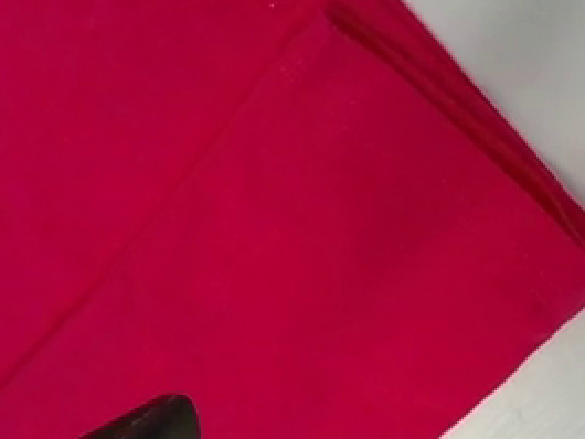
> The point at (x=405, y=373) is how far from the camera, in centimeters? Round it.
28 cm from the camera.
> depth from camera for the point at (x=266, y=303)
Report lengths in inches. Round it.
11 in or so.
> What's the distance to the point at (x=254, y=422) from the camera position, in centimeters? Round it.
Maybe 29 cm.
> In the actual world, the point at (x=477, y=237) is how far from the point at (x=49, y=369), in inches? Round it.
I'd say 6 in.
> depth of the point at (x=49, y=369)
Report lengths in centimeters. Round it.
Close to 30 cm.
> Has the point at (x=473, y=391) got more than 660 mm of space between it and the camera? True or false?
False.
